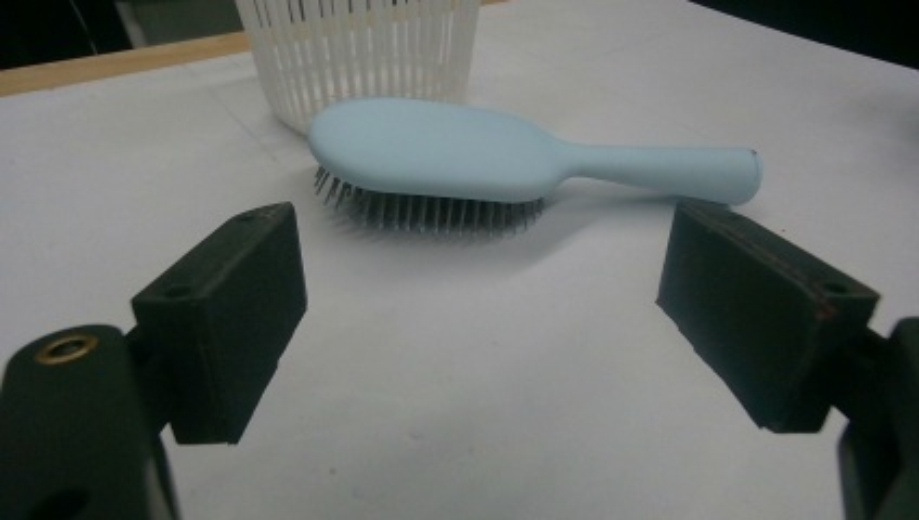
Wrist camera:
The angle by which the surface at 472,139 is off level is 10 deg.
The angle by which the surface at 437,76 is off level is 90 deg.
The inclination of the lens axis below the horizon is 44 deg.
